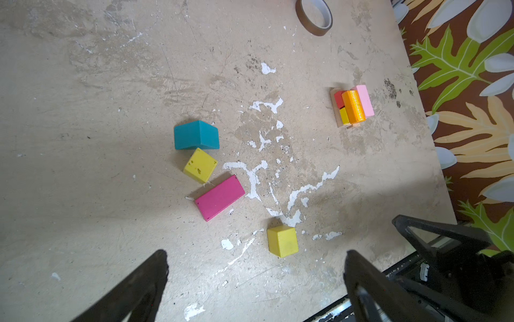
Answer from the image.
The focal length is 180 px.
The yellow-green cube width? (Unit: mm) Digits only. 30
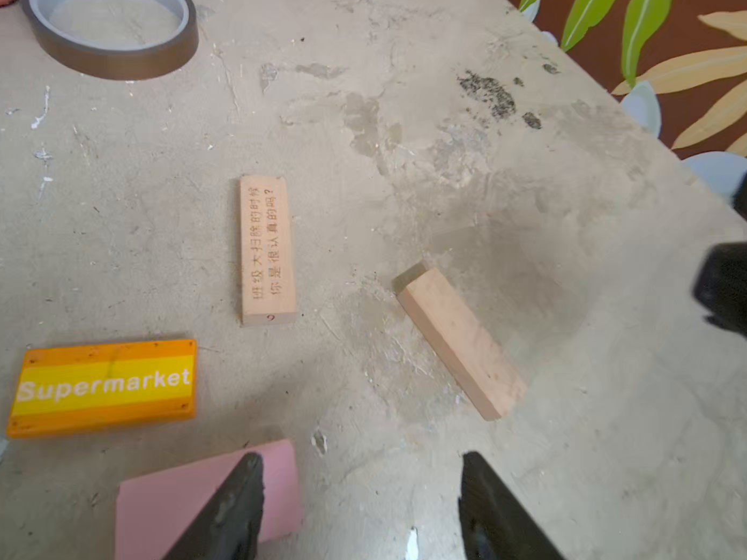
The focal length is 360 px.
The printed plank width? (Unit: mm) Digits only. 25
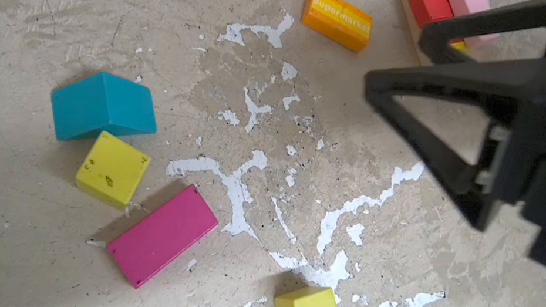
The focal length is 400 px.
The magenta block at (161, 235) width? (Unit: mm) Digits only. 29
